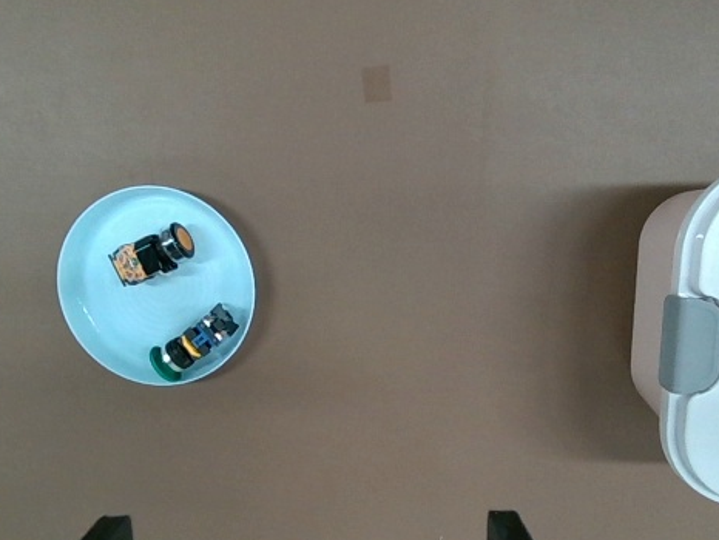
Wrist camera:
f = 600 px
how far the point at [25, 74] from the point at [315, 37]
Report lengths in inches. About 10.5 in.
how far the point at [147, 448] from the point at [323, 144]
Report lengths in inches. About 13.5 in.
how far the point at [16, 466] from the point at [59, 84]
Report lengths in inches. About 15.0 in.
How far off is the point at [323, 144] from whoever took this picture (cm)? About 53.5 cm from the camera.
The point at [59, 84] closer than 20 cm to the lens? no
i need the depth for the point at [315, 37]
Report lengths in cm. Roughly 52.3 cm from the viewpoint.
